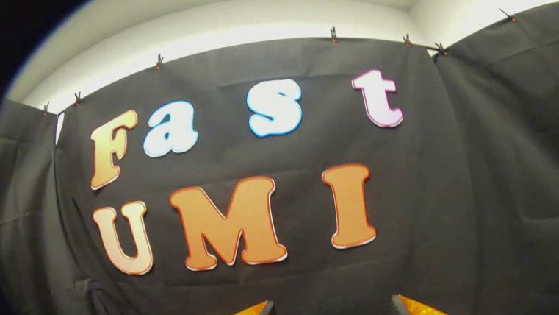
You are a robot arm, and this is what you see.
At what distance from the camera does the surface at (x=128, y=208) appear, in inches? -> 32.2 in.
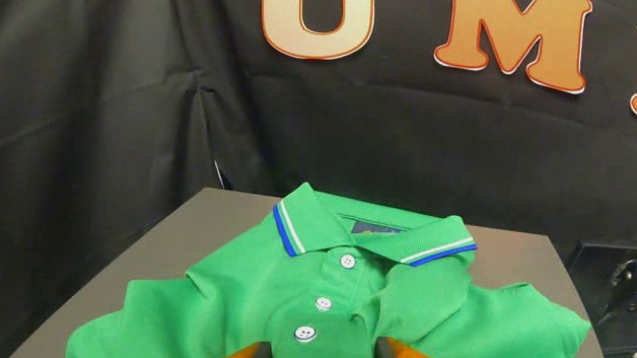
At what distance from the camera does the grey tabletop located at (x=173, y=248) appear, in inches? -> 10.5 in.
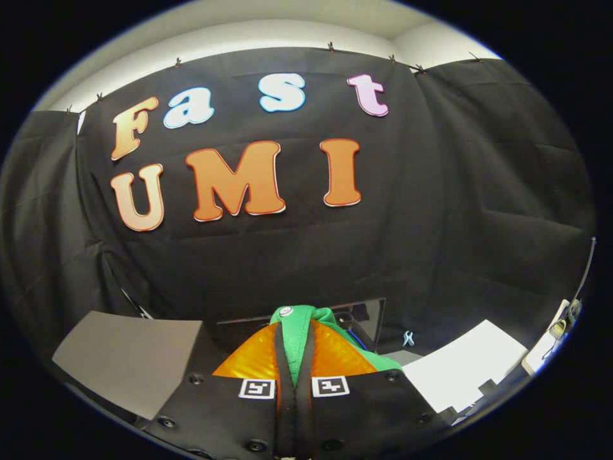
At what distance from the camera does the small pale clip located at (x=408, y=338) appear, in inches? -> 42.4 in.
